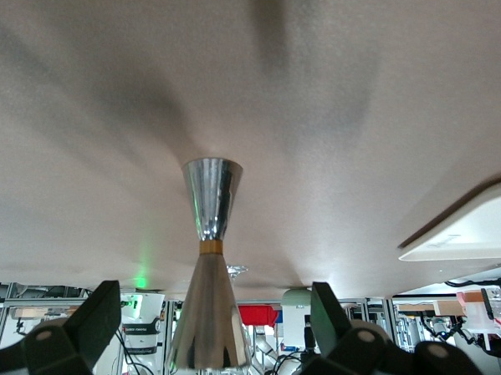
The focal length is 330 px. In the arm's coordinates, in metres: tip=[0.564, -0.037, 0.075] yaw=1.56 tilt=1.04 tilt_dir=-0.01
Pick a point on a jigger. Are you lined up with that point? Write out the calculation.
Jigger: at (208, 300)
Where the gripper would land if lowered straight down: (215, 300)
Error right in the image ≈ -0.004 m
Error up in the image ≈ -0.007 m
Image right, in the arm's axes = (cos(yaw), sin(yaw)) = (cos(1.56), sin(1.56)) = (0.011, 1.000)
Image up, in the arm's axes = (-sin(yaw), cos(yaw)) = (-1.000, 0.011)
Move = error right · image right + error up · image up = -0.004 · (0.011, 1.000) + (-0.007) · (-1.000, 0.011) = (0.007, -0.004) m
New position = tip + move = (0.564, -0.037) + (0.007, -0.004) = (0.571, -0.041) m
Length of the move = √(0.007² + (-0.004)²) = 0.008 m
Lined up (within 0.02 m)? 0.008 < 0.02, so yes
